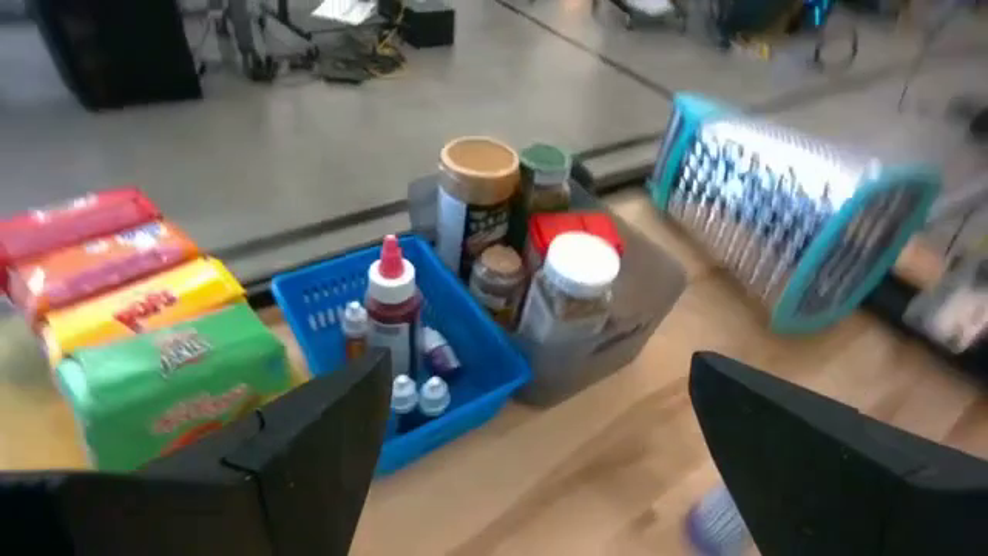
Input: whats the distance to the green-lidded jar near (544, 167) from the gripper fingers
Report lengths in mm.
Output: The gap is 292 millimetres.
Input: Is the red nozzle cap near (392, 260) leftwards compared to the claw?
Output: yep
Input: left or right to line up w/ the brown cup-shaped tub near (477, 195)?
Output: Left, judging by the image.
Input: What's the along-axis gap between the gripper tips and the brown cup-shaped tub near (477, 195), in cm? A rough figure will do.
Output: The brown cup-shaped tub near (477, 195) is 26 centimetres ahead.
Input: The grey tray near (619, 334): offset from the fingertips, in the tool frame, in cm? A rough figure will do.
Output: The hand-frame displacement from the fingertips to the grey tray near (619, 334) is 7 centimetres to the right, 9 centimetres down and 21 centimetres forward.
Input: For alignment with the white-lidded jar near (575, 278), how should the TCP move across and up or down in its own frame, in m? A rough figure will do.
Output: The sideways and vertical offset from the gripper's axis to the white-lidded jar near (575, 278) is 0.03 metres to the right and 0.04 metres down.
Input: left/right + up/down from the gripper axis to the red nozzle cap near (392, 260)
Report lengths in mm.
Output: In the gripper frame, pointing the fingers straight at the red nozzle cap near (392, 260) calls for a shift of 71 millimetres to the left and 30 millimetres down.
